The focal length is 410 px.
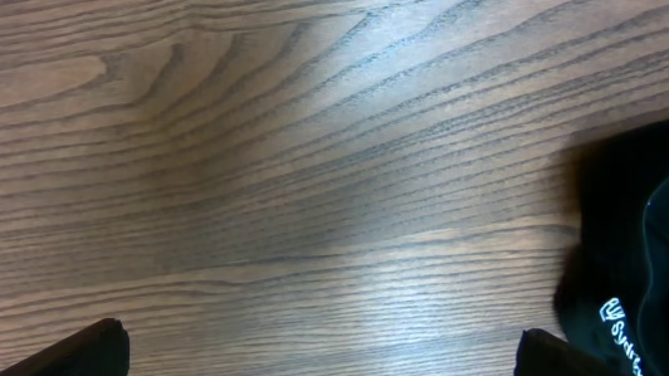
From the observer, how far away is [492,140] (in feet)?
0.718

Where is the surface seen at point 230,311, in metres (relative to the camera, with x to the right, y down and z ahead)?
(-0.063, 0.074, 0.243)

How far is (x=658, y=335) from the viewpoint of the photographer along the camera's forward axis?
0.779 ft

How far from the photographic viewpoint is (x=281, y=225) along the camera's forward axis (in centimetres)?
22.8

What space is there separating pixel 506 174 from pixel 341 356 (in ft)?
0.487

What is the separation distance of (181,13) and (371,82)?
97mm

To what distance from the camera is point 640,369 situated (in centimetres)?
23.0

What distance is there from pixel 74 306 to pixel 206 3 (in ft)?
0.624

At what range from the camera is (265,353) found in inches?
9.97

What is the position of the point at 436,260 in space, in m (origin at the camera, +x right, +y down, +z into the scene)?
(0.060, 0.043, 0.239)

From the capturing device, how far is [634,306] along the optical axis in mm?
220

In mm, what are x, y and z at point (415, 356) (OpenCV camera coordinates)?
(52, 108, 258)

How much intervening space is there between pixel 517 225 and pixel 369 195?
3.45 inches

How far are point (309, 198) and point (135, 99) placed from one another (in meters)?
0.103

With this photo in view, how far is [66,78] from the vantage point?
0.201 meters

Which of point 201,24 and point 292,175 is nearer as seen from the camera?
point 201,24

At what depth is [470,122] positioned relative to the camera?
216 millimetres

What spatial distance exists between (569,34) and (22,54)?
27.0 cm

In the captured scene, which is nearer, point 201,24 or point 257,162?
point 201,24

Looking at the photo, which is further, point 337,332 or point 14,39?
point 337,332

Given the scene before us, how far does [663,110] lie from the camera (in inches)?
8.58
